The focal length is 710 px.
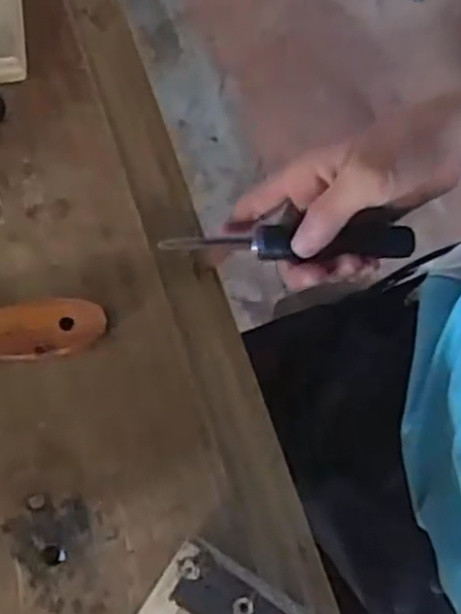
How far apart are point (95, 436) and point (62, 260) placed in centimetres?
9.2

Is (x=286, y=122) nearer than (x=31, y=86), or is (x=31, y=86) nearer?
(x=31, y=86)

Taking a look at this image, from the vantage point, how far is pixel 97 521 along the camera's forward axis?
0.344 metres

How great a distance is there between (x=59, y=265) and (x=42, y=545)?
14.0cm

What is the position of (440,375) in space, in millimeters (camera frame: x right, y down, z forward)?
(116, 38, 396)

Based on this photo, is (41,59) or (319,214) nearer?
(319,214)

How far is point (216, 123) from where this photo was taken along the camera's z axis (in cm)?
124.2

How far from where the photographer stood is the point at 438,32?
129.5 cm

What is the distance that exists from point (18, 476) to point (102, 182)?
158 millimetres

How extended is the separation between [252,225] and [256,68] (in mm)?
975

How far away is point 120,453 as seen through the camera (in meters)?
0.352

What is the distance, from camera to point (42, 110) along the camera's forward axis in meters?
0.391

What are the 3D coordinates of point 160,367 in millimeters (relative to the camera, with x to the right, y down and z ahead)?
(-36, 31, 362)

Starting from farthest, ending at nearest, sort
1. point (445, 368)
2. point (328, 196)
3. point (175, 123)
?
point (175, 123)
point (445, 368)
point (328, 196)

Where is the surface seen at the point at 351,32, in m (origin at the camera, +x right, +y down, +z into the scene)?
(0.213, -0.483, 1.280)

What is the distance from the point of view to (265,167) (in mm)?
1246

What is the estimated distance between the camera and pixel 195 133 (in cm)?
123.6

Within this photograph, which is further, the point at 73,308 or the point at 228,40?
the point at 228,40

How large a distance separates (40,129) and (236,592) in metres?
0.258

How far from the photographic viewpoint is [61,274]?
14.47 inches

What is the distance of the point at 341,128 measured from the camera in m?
1.267

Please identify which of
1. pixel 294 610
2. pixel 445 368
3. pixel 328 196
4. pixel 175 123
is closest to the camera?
pixel 294 610

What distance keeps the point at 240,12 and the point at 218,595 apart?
4.020 feet
